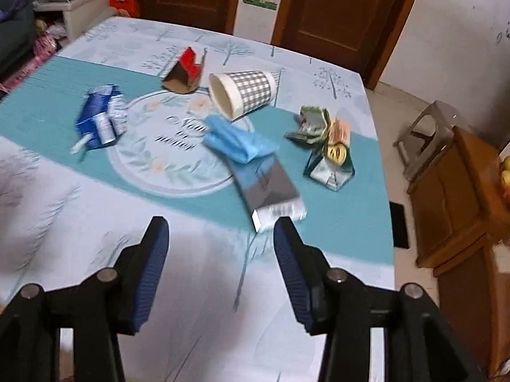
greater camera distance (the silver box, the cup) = The cup
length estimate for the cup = 4 in
